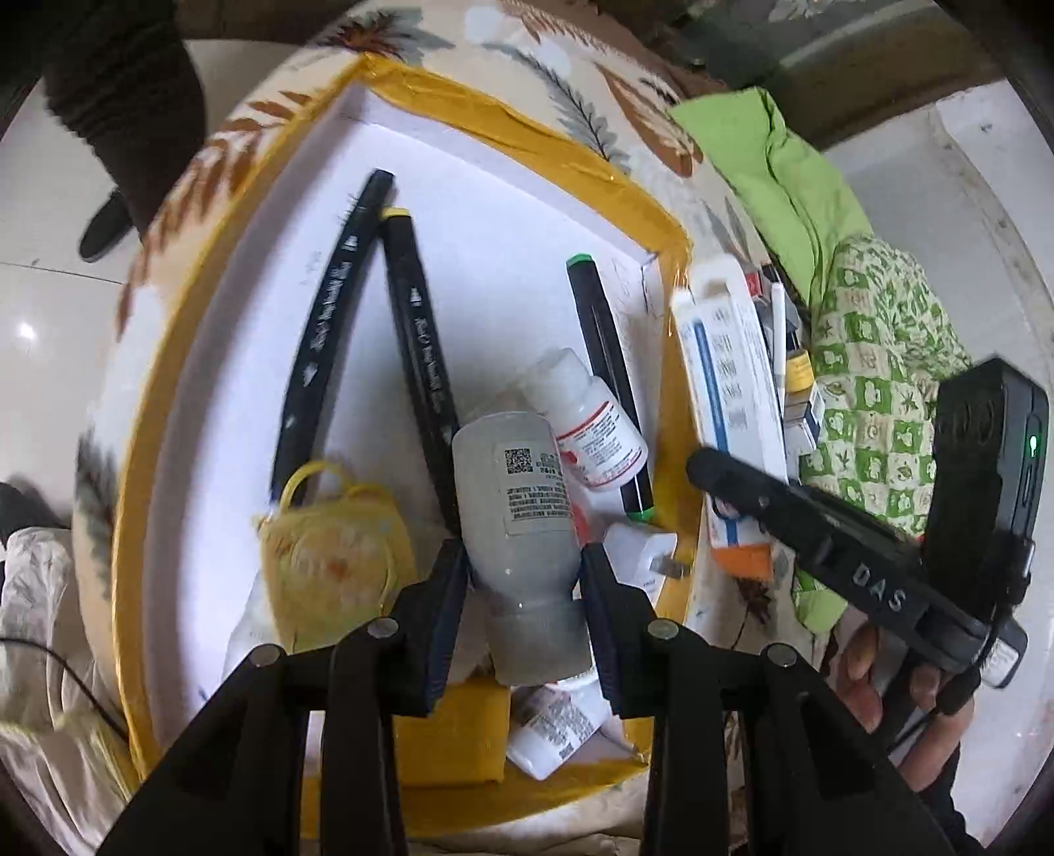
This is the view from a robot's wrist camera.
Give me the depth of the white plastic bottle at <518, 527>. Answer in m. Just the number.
0.107
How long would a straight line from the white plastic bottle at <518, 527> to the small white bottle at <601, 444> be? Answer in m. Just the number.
0.071
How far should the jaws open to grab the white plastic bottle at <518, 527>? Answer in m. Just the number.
0.030
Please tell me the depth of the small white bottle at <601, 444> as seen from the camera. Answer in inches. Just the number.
6.5
